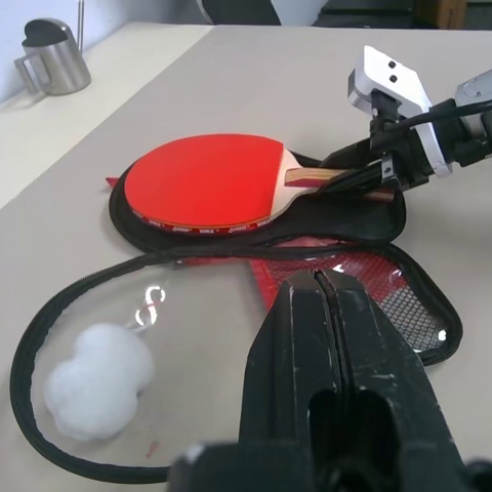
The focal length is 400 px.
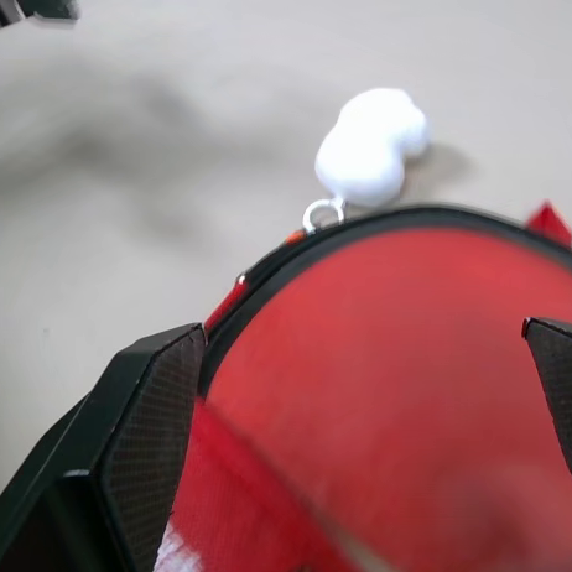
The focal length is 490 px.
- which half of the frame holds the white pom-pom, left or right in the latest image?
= right
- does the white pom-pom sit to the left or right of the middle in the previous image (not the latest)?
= left
